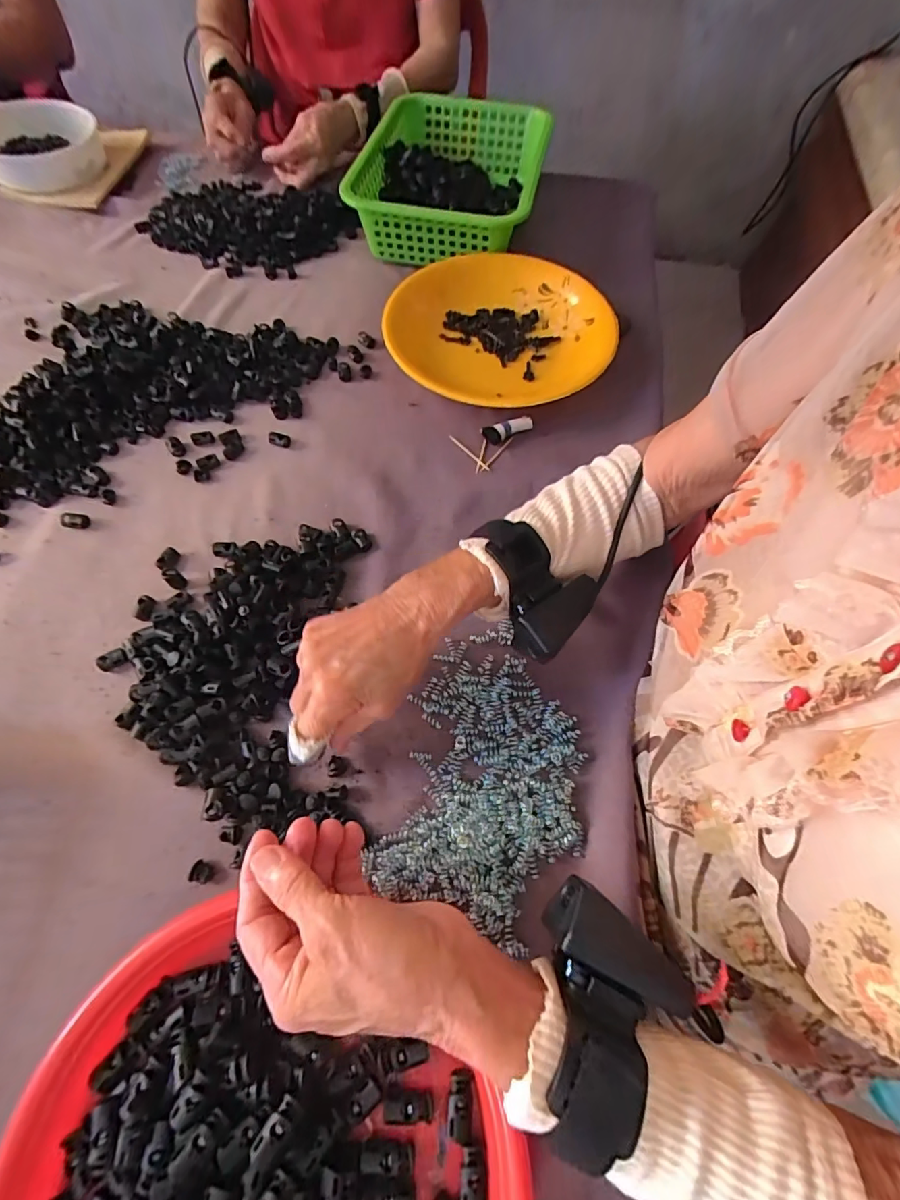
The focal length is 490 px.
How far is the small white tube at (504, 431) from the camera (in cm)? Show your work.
Endpoints: (483, 439), (533, 424)
Physical size ≈ 5.3 cm
Size in pixels = sqrt((533 - 483)^2 + (439 - 424)^2) = 52 px
Distance from the camera = focal length * physical size / size in pixels = 490 * 5.3 / 52 = 49.9 cm
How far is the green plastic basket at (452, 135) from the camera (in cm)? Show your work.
Endpoints: (341, 180), (539, 180)
Physical size ≈ 25.9 cm
Size in pixels = 539 - 341 = 198 px
Distance from the camera = focal length * physical size / size in pixels = 490 * 25.9 / 198 = 64.1 cm
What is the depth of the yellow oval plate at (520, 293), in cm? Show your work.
Endpoints: (380, 330), (620, 330)
Physical size ≈ 26.5 cm
Size in pixels = 620 - 380 = 240 px
Distance from the camera = focal length * physical size / size in pixels = 490 * 26.5 / 240 = 54.1 cm
